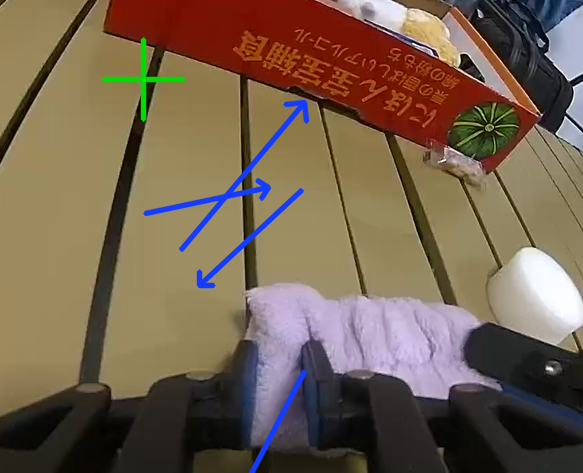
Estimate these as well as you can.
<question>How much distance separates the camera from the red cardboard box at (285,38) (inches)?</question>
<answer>12.0 in.</answer>
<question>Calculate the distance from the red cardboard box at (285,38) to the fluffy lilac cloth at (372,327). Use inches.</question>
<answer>8.3 in.</answer>
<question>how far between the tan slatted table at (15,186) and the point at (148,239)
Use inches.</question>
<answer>2.4 in.</answer>
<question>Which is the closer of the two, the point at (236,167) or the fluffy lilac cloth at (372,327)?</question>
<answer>The fluffy lilac cloth at (372,327).</answer>
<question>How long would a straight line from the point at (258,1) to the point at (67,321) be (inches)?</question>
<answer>8.7 in.</answer>
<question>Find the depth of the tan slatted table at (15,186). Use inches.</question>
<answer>7.4 in.</answer>
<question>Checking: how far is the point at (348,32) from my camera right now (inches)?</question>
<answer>11.9 in.</answer>
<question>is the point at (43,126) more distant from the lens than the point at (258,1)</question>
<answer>Nope.</answer>
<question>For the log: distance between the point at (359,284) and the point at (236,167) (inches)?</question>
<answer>3.4 in.</answer>
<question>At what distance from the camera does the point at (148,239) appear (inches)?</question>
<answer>8.0 in.</answer>
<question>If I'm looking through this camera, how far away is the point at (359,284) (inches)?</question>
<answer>9.5 in.</answer>
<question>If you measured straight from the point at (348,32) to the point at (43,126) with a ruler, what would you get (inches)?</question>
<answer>7.6 in.</answer>
